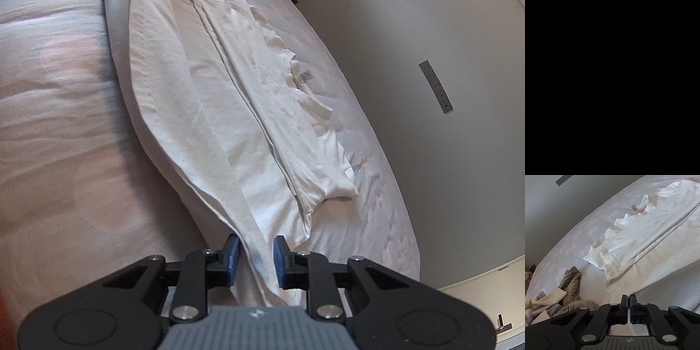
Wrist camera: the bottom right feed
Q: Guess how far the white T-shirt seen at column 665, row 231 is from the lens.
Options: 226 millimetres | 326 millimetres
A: 326 millimetres
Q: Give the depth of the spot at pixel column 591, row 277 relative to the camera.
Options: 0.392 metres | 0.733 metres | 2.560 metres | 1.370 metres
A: 0.392 metres
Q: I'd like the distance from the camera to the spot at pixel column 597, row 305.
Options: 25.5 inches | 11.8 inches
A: 11.8 inches
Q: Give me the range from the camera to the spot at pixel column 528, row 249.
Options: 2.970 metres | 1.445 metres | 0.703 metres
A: 1.445 metres
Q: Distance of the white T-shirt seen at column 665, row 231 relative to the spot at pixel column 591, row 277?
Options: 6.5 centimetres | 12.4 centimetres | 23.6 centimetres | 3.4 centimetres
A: 23.6 centimetres
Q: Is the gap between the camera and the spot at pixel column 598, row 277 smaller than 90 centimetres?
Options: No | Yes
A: Yes
